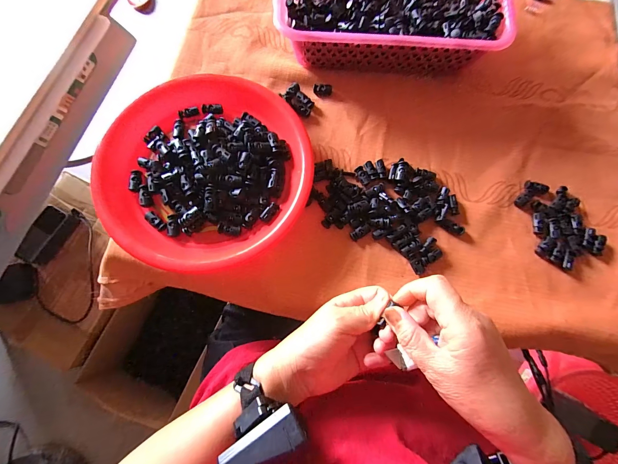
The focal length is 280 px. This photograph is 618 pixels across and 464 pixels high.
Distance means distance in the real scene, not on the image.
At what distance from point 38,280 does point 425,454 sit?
817 mm

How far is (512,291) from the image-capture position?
1.161ft

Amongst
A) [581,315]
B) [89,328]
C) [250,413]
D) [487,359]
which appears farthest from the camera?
[89,328]

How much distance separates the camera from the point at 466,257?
0.36 meters

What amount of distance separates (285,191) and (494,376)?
275 millimetres

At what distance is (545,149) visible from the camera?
0.40m

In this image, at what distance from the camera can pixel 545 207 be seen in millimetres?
373

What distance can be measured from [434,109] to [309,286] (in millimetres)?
313

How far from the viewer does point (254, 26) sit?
442mm

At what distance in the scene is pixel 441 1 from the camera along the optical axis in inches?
15.97

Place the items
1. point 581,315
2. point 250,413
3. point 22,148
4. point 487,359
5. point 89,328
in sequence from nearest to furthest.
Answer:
point 487,359
point 250,413
point 581,315
point 22,148
point 89,328

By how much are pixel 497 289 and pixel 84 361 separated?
0.81 metres

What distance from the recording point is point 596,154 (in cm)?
38.9

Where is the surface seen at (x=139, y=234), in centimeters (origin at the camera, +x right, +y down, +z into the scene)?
(-19.8, 0.3, 33.0)

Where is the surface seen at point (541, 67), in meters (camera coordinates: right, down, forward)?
(0.352, -0.250, 0.428)

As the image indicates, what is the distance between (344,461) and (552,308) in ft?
1.00

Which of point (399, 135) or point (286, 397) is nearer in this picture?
point (286, 397)

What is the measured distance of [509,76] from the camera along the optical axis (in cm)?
42.5

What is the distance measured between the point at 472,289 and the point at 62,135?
0.70 metres

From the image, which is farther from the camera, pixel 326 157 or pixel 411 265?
pixel 326 157

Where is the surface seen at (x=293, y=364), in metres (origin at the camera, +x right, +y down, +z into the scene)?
(-0.014, 0.121, 0.257)

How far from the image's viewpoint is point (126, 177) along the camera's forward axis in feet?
1.16

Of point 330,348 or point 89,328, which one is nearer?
point 330,348
